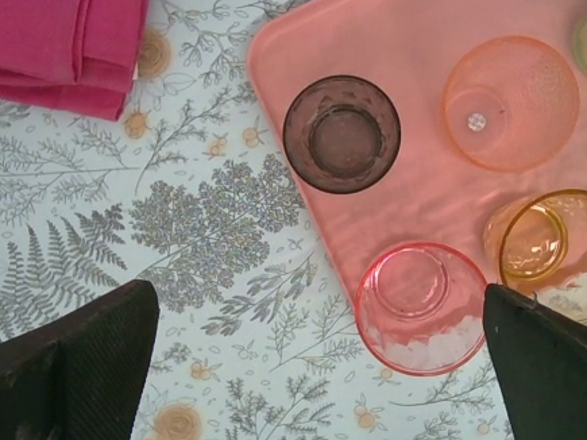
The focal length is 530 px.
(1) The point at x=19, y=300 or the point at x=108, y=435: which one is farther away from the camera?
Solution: point at x=19, y=300
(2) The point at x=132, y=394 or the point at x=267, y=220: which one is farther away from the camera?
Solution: point at x=267, y=220
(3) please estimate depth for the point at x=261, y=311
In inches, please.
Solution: 16.8
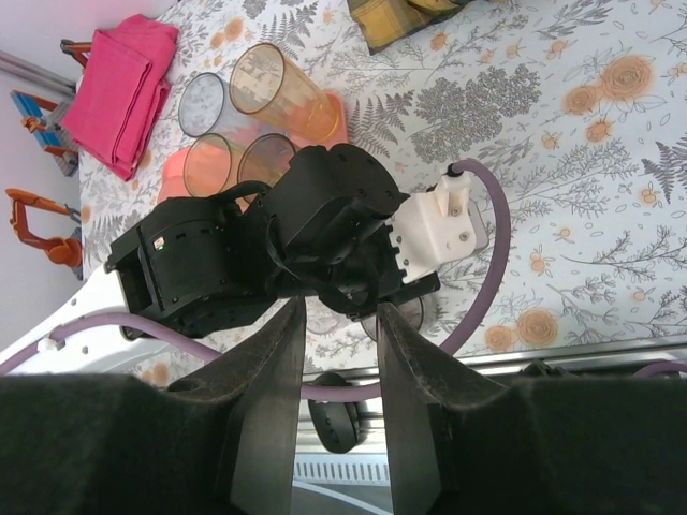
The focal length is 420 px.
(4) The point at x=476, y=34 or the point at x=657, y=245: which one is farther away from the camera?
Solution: point at x=476, y=34
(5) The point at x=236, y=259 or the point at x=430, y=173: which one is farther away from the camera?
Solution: point at x=430, y=173
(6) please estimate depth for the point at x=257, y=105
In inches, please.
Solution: 19.4
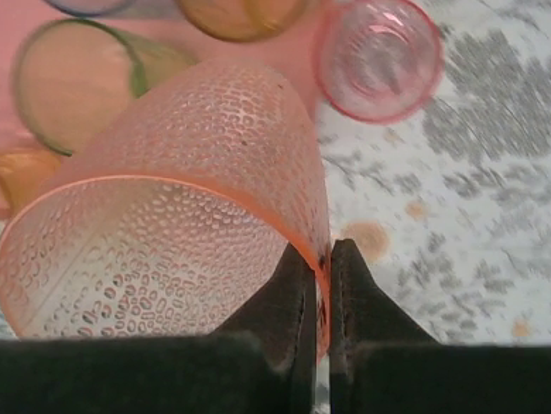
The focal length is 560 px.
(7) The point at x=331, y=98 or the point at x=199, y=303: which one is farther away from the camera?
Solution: point at x=331, y=98
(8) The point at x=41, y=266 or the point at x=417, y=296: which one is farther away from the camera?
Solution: point at x=417, y=296
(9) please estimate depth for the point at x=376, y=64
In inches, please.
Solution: 17.2
